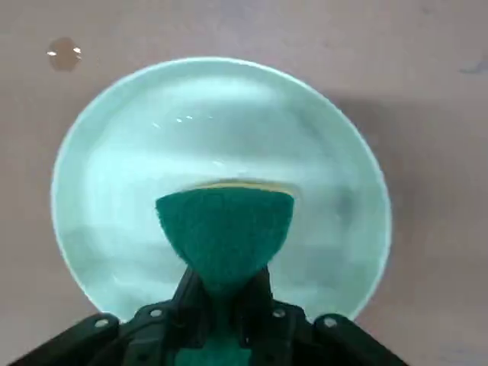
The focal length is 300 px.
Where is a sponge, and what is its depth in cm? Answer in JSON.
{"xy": [224, 228], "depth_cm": 12.7}
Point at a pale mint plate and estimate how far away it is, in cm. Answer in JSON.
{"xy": [113, 146], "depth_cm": 16.2}
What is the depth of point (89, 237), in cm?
17.8
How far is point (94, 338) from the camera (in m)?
0.09
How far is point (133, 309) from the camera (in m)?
0.19
